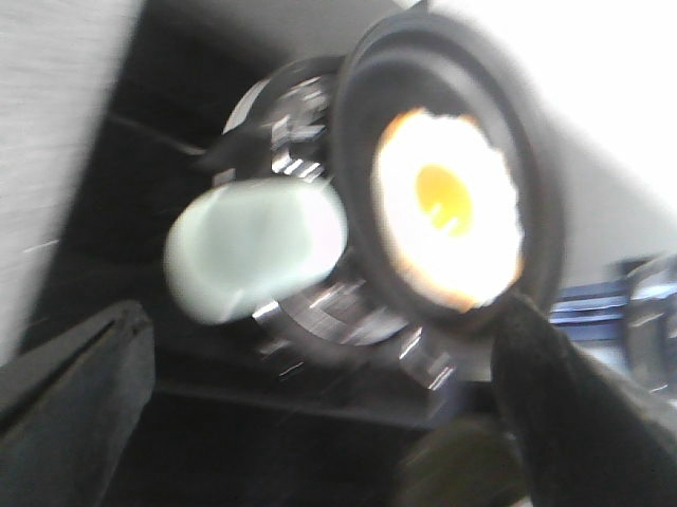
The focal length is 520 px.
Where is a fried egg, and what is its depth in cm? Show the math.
Location: (442, 185)
Edges: (420, 109), (475, 307)
Size in the image = sqrt((475 - 420)^2 + (307 - 109)^2) = 205 px
True size ≈ 10.5 cm
Depth = focal length * true size / size in the image = 520 * 10.5 / 205 = 26.6 cm
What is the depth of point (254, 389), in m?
0.256
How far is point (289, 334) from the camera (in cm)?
26.8
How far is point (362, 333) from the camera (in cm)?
29.1
